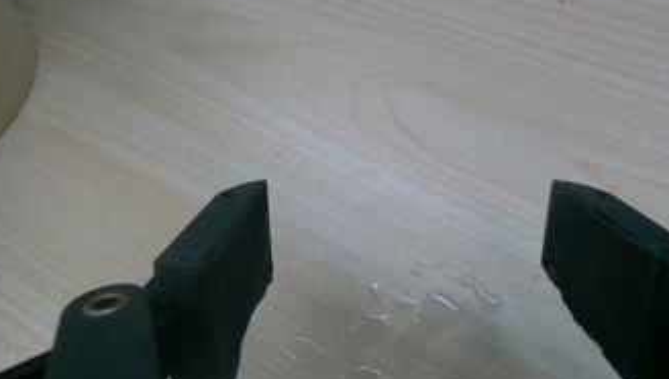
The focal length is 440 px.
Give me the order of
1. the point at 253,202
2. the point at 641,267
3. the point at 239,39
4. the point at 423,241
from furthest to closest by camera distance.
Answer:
1. the point at 239,39
2. the point at 423,241
3. the point at 253,202
4. the point at 641,267

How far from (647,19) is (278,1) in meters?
0.160

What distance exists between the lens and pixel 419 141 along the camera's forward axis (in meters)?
0.150

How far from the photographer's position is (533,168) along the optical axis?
0.466 ft

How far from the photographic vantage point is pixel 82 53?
0.597 feet

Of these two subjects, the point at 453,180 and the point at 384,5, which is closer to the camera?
the point at 453,180

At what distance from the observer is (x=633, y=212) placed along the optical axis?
76mm

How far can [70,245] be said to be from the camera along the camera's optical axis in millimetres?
138

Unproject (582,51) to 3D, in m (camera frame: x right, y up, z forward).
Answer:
(0.100, 0.055, 0.169)

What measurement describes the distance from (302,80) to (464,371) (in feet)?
0.373

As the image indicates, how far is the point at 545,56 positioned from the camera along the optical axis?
0.169 metres

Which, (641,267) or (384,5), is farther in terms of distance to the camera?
(384,5)

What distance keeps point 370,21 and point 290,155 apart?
0.075m

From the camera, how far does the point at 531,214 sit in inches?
5.25

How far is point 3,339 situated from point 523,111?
0.565 feet

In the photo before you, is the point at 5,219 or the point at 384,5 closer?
the point at 5,219

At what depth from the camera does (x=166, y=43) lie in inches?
7.19

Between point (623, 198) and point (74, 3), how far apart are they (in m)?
0.231

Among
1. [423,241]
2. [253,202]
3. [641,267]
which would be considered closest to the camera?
[641,267]

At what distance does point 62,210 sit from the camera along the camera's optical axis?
144 millimetres

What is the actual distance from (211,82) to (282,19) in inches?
1.71

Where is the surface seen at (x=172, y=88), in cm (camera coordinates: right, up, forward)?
(-6.0, 3.8, 16.9)

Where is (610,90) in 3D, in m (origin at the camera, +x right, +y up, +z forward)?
(0.104, 0.037, 0.158)
